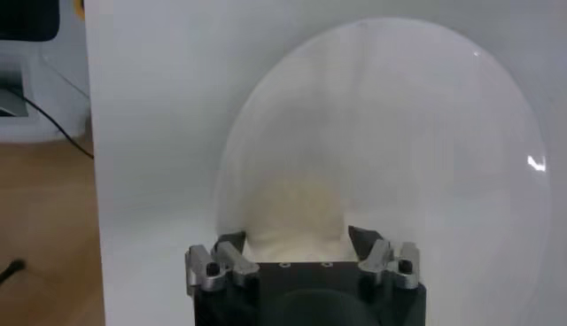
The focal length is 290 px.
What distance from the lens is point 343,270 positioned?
0.16m

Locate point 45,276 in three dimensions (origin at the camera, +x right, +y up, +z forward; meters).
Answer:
(-0.741, -0.334, 0.892)

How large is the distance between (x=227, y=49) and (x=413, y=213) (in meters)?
0.22

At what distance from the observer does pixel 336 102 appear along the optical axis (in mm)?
245

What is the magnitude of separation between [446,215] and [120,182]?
0.949 ft

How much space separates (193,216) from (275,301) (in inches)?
5.01

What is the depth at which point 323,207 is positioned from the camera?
9.98 inches

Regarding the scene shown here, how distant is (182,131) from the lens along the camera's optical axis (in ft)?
0.77

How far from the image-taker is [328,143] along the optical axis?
24.9 centimetres

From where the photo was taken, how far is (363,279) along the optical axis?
15.1 cm

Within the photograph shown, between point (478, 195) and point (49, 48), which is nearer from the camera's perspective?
point (478, 195)

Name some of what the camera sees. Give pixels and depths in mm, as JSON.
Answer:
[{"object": "baozi", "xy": [292, 208], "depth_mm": 247}]

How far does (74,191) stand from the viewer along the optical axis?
0.89 metres

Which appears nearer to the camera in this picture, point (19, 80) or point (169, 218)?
point (169, 218)

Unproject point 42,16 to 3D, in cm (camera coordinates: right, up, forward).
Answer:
(-54.3, 34.0, 64.7)

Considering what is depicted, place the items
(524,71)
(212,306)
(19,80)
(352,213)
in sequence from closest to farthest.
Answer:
(212,306)
(352,213)
(524,71)
(19,80)

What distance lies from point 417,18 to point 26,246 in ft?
3.81

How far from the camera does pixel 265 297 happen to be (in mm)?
137
